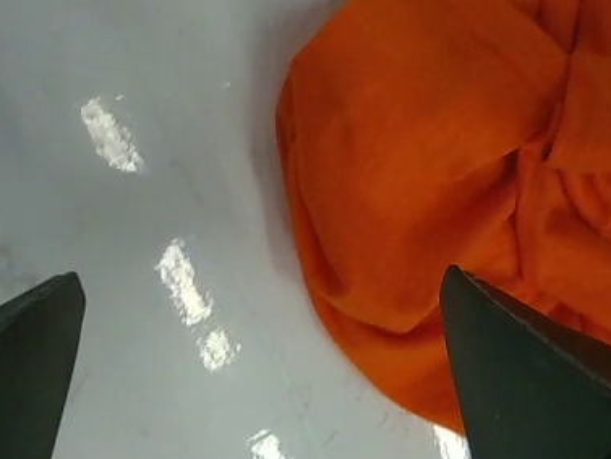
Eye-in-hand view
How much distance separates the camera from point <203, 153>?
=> ~19.2 cm.
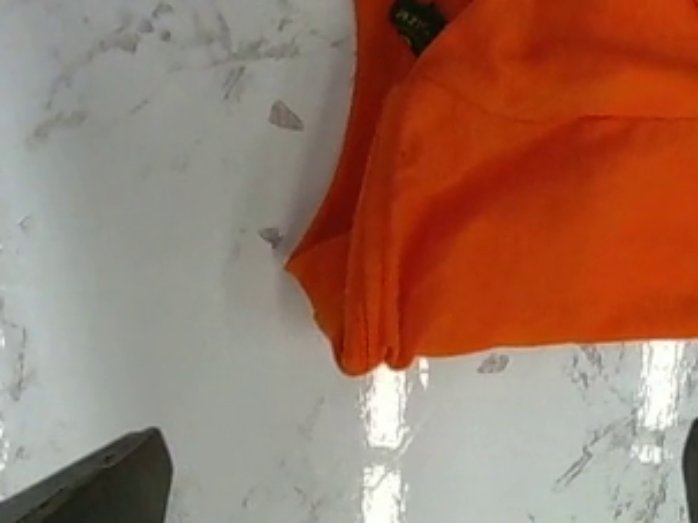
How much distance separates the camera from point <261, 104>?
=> ~25.9 cm.
